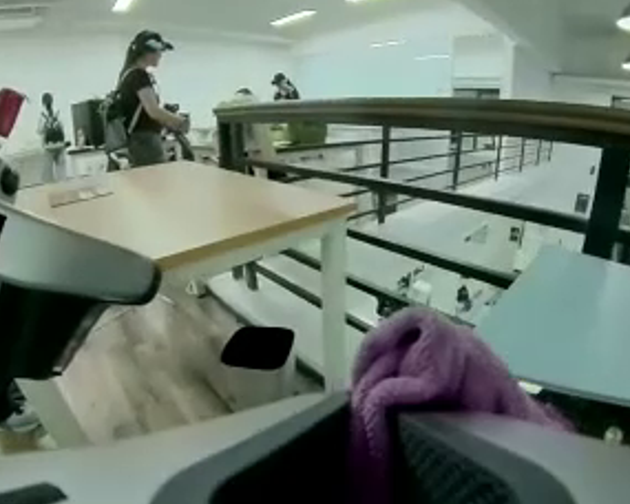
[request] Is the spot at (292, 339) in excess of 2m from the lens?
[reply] No
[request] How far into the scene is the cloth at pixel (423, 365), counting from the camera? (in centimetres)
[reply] 9.4cm.
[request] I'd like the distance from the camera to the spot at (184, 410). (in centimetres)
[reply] 121.9cm.
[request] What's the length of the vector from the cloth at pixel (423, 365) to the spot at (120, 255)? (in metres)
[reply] ~0.148m
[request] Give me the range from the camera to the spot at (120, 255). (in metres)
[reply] I'd say 0.160m.
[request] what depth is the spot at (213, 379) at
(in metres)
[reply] Roughly 1.352m from the viewpoint.
